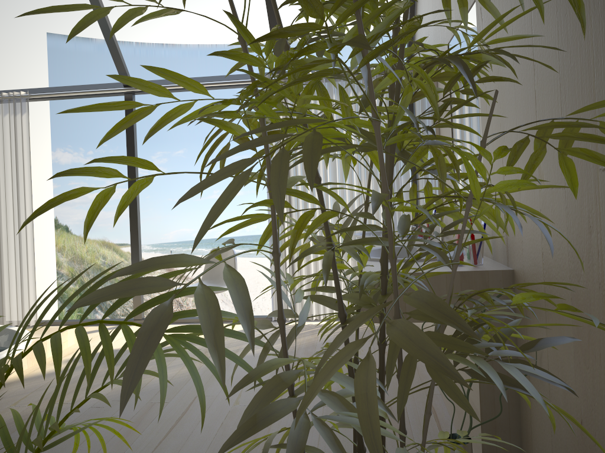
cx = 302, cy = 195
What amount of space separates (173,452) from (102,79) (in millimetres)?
13336

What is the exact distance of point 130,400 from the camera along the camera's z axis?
2817 mm

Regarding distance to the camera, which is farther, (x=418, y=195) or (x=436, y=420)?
(x=418, y=195)

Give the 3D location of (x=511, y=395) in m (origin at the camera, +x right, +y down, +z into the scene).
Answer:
(0.72, 0.69, 1.80)

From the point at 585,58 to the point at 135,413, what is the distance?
2523mm

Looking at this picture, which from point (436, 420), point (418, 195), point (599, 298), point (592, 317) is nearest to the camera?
point (592, 317)

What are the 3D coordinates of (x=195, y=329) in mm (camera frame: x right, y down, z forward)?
(-154, 195, 757)

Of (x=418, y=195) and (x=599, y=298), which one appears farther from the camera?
(x=418, y=195)

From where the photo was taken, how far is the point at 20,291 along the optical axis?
4.59 meters

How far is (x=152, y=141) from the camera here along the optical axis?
14.4 metres

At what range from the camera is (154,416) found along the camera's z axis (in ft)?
8.50

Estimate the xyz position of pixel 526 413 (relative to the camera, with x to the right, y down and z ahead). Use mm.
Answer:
(741, 724, 1734)

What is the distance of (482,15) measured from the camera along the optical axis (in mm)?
2055

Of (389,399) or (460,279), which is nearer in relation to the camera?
(460,279)

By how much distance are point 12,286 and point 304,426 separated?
4848 mm

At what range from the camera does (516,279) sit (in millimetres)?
1778

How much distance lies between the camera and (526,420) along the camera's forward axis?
5.70ft

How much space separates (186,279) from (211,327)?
14666 mm

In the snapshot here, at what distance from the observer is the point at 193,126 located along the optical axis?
580 inches

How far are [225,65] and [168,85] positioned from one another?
10.8 meters

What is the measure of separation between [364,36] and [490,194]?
0.47m

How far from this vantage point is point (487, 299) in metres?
0.73

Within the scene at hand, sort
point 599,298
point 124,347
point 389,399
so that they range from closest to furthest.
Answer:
1. point 124,347
2. point 599,298
3. point 389,399
